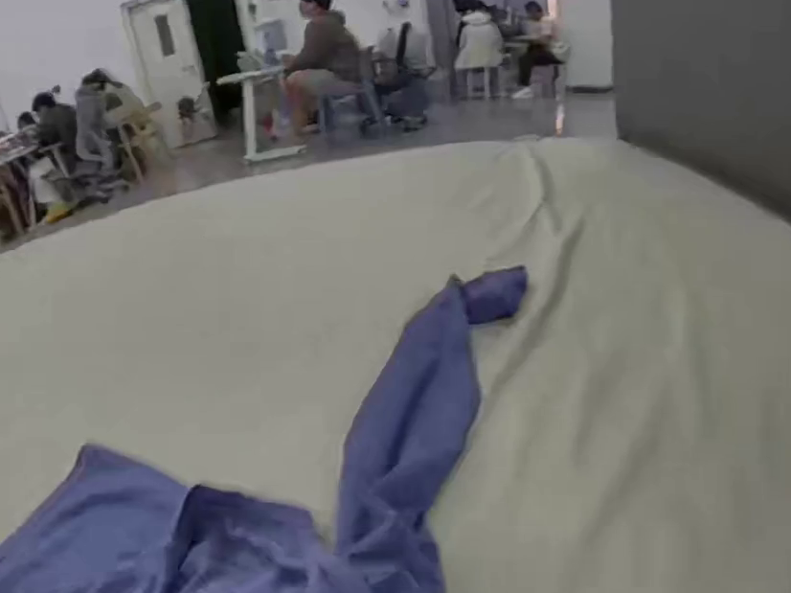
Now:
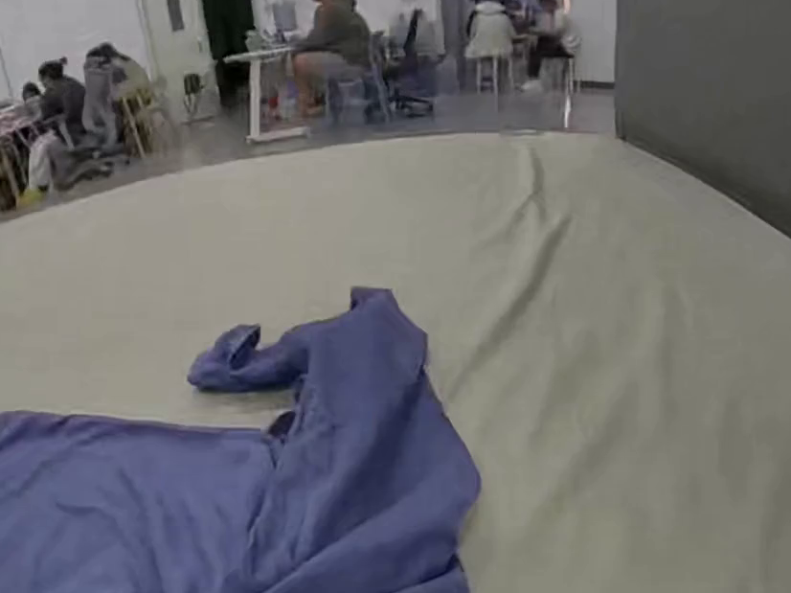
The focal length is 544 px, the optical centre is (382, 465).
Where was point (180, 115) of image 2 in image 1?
[175, 139]
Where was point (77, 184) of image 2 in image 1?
[76, 211]
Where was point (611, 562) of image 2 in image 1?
[666, 566]
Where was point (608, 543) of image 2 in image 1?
[661, 547]
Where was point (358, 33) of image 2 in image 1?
[349, 49]
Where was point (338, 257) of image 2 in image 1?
[353, 272]
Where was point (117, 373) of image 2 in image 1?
[138, 396]
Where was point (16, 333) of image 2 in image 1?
[29, 360]
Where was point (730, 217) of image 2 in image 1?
[739, 214]
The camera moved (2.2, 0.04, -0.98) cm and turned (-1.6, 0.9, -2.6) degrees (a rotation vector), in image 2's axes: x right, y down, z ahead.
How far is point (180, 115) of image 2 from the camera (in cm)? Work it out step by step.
In image 1: (175, 139)
Lens distortion: too large to triangulate
Depth by eye: about 538.2 cm
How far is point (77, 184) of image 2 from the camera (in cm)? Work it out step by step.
In image 1: (76, 211)
Lens distortion: too large to triangulate
Depth by eye: about 384.3 cm
